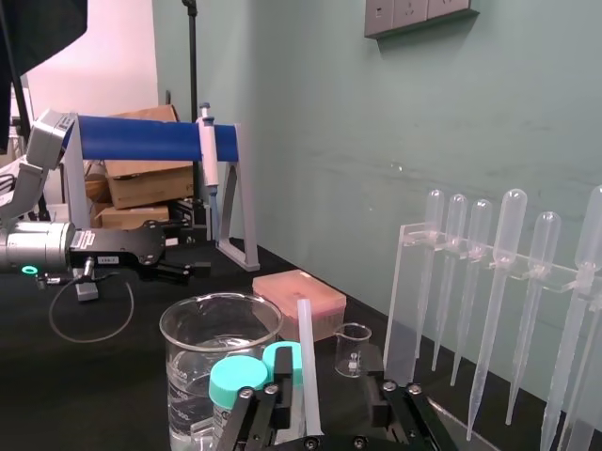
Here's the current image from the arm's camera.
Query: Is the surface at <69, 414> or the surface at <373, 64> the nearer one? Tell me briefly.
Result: It looks like the surface at <69, 414> is nearer.
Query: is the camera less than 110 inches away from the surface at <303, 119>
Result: Yes
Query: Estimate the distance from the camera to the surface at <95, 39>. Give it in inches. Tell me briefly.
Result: Maybe 86.6 inches.
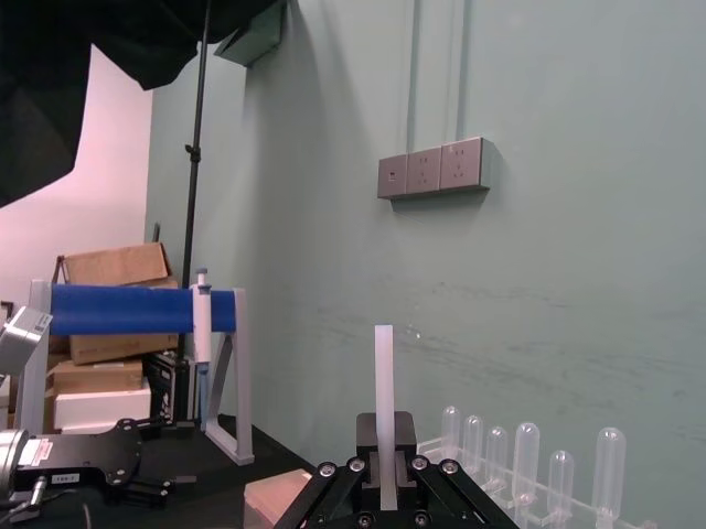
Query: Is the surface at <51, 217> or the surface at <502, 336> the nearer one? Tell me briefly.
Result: It looks like the surface at <502, 336> is nearer.
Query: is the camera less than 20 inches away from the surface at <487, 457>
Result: Yes
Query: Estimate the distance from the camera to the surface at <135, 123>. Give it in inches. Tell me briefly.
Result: Maybe 95.7 inches.
